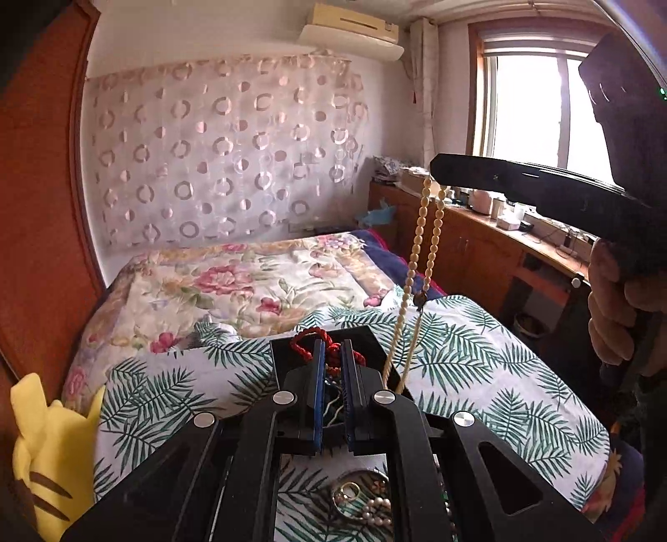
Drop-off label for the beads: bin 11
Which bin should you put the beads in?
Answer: Bin 11
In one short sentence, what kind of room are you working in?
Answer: You are in a bedroom with a bed, an air conditioner and a window.
I need to know which of the floral quilt located at (250, 284) and the spot at (147, 410) is farther from the camera. Reply in plain English.
Answer: The floral quilt located at (250, 284), by depth.
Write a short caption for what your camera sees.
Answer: Sorting beaded jewelry on a leaf-print cloth
Find the depth of the black jewelry box located at (367, 338). (in inches) Reply in plain English.
Answer: Somewhere near 12.6 inches.
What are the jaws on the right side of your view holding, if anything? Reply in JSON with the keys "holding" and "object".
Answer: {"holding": true, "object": "string of beads"}
